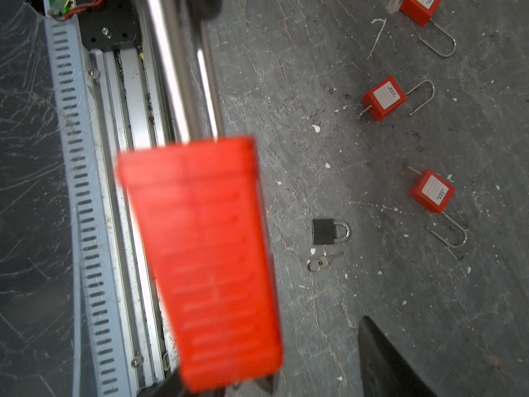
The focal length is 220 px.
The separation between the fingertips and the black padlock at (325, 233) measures 20.6 centimetres.
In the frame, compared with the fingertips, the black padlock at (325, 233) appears higher.
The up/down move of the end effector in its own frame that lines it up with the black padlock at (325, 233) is 8.5 centimetres down.
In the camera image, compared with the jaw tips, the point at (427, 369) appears lower.
